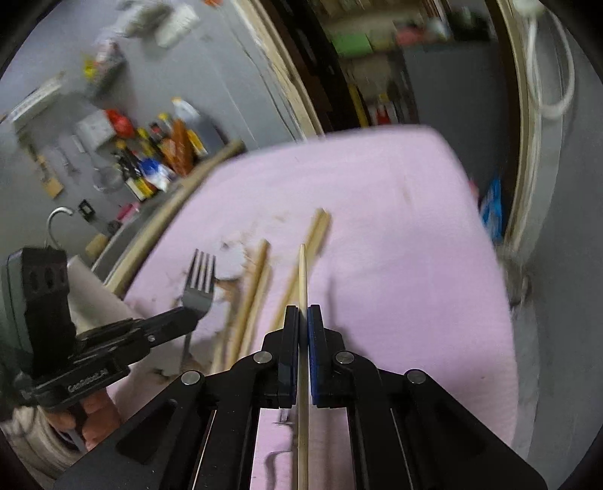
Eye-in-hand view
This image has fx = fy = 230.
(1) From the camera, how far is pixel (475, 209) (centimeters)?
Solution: Pixel (475, 209) sits about 16.4 cm away.
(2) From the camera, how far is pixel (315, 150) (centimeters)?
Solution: Pixel (315, 150) sits about 34.8 cm away.
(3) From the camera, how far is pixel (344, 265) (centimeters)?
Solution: Pixel (344, 265) sits about 18.0 cm away.
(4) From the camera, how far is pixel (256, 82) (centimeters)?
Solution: Pixel (256, 82) sits about 53.7 cm away.
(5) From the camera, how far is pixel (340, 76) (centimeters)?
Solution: Pixel (340, 76) sits about 106.0 cm away.
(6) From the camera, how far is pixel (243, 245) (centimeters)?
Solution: Pixel (243, 245) sits about 25.7 cm away.
